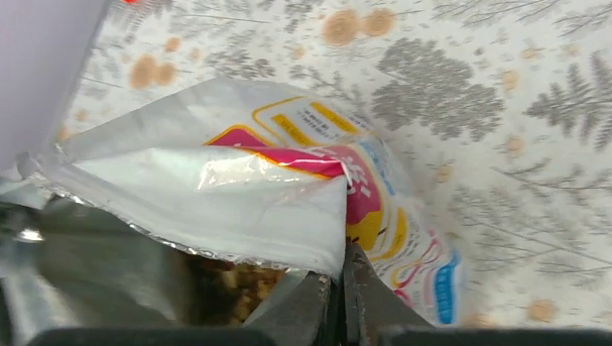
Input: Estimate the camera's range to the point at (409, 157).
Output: Depth: 39.0 centimeters.
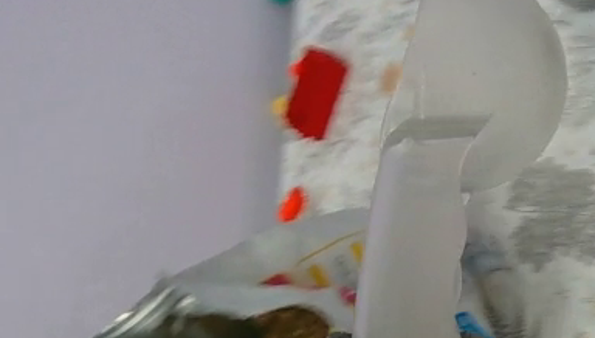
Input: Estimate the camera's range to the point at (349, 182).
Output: Depth: 77.3 centimeters.
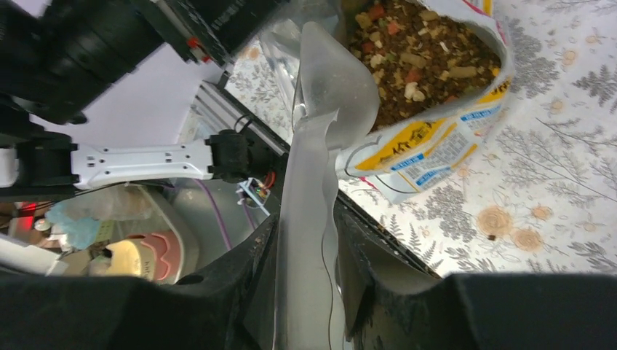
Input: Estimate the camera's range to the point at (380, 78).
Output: Depth: 35.8 centimeters.
